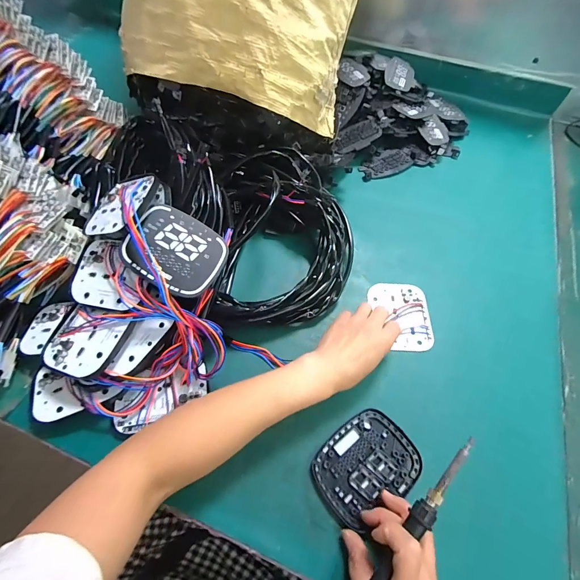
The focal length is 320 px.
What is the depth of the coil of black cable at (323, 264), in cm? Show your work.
Edges: (322, 189), (248, 323)
Real span ≈ 22.2 cm
Span in the image = √((322 − 248)² + (323 − 189)²) = 153 px
Depth = focal length × real span / span in the image = 320 × 22.2 / 153 = 46.4 cm
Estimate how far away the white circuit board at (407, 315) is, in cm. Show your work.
Edges: (400, 283), (400, 351)
Real span ≈ 9.6 cm
Span in the image = 351 − 283 = 68 px
Depth = focal length × real span / span in the image = 320 × 9.6 / 68 = 45.2 cm
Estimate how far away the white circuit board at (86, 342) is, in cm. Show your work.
Edges: (102, 310), (68, 376)
Real span ≈ 8.3 cm
Span in the image = √((102 − 68)² + (376 − 310)²) = 74 px
Depth = focal length × real span / span in the image = 320 × 8.3 / 74 = 35.9 cm
